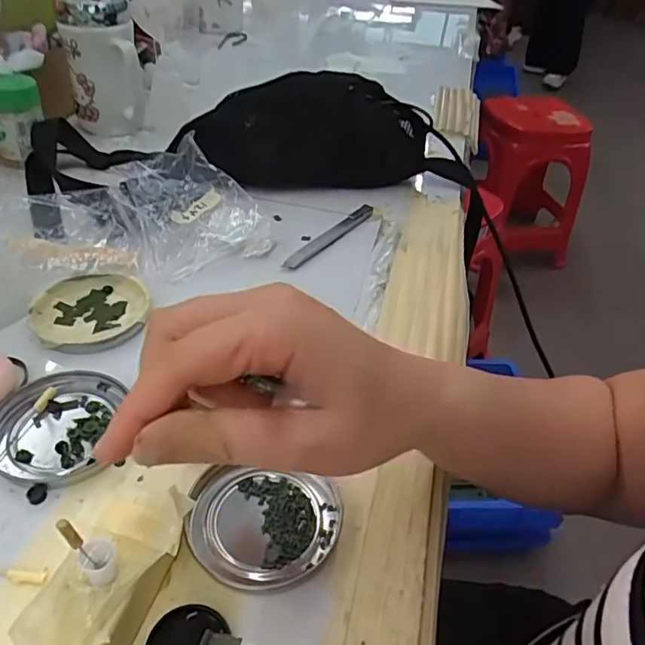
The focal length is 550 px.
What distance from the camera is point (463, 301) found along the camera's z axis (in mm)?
436

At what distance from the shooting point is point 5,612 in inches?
9.66

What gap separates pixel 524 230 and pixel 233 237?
1.565m

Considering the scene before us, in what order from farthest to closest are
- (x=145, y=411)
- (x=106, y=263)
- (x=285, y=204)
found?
(x=285, y=204), (x=106, y=263), (x=145, y=411)

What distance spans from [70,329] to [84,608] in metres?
0.218

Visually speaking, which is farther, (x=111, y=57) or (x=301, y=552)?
(x=111, y=57)

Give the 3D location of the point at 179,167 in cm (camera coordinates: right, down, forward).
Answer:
(-13.4, -14.6, 51.5)

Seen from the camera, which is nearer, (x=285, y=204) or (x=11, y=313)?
(x=11, y=313)

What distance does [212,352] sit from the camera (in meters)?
0.188

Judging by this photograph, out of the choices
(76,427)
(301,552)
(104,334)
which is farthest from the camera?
(104,334)

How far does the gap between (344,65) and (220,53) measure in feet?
0.779

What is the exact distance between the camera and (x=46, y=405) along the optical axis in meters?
0.332

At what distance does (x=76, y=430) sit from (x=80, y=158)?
359 millimetres

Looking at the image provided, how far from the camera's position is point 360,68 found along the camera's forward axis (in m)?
1.024

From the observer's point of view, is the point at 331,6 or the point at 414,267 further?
the point at 331,6

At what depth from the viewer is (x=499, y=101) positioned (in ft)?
5.807

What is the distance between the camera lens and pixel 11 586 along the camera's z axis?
0.254m

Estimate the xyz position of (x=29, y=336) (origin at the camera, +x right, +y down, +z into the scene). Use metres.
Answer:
(-0.204, 0.010, 0.380)

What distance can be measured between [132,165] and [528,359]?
1.337 metres

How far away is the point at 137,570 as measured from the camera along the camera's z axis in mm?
232

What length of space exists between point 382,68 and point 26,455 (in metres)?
0.930

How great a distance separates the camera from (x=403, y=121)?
59.2cm

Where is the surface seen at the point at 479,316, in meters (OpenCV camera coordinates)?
(0.425, -0.015, 1.479)
